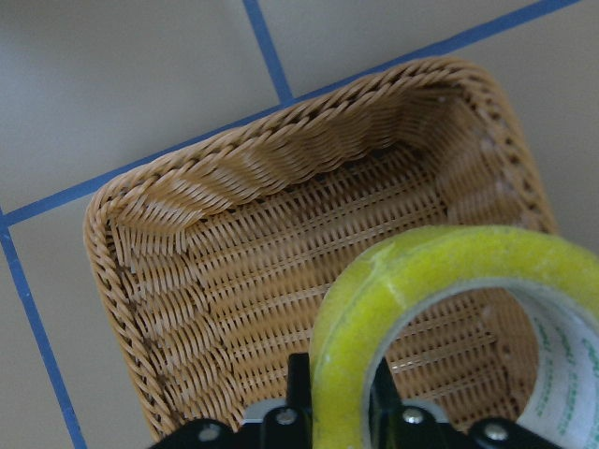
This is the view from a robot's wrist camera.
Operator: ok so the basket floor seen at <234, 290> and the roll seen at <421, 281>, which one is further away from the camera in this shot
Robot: the basket floor
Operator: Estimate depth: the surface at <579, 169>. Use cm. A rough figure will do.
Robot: approximately 28 cm
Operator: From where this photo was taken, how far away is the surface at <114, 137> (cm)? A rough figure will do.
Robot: approximately 32 cm
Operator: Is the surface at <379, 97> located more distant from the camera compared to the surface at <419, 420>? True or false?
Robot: true
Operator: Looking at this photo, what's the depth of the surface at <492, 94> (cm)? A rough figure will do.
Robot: approximately 23 cm
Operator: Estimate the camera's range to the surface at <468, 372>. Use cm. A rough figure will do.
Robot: approximately 28 cm
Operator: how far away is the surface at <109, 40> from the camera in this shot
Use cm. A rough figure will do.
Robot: approximately 32 cm
